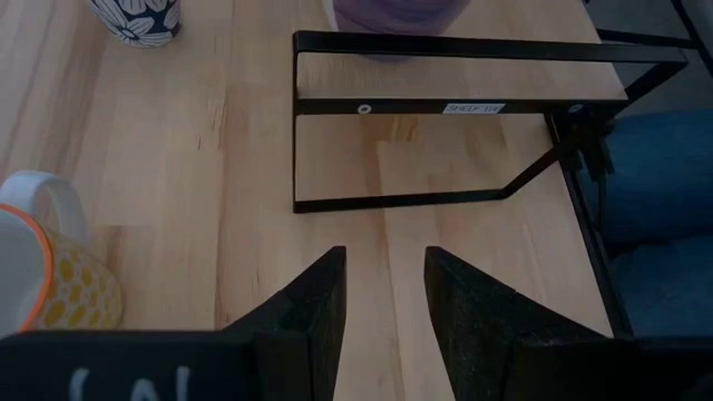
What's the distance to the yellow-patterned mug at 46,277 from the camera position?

That's 16.5 cm.

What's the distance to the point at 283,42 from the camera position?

That's 37.4 cm.

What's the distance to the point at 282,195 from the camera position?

That's 31.3 cm.

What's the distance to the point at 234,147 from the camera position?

That's 32.1 cm.

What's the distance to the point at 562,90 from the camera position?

That's 20.5 cm.

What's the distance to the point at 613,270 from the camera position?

That's 35.1 cm.

